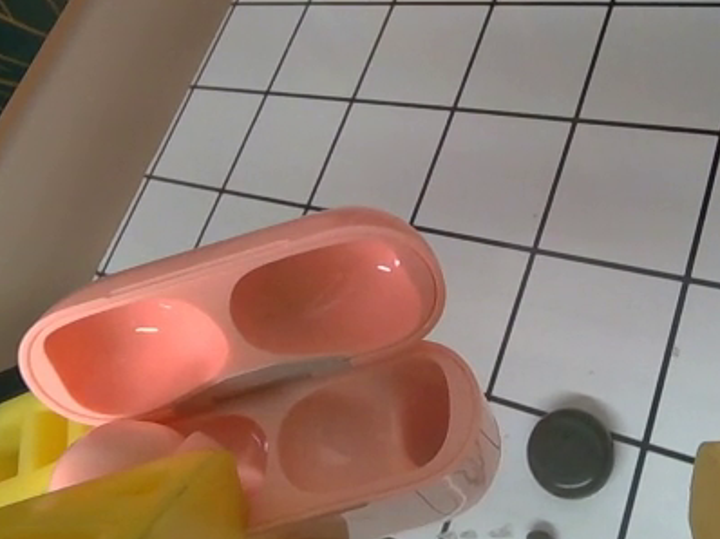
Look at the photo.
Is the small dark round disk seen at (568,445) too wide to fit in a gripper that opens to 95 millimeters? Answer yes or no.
No
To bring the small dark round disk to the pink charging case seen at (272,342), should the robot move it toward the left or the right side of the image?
Left
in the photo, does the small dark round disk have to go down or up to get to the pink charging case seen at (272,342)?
Up
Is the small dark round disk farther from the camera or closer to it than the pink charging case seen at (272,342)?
Farther
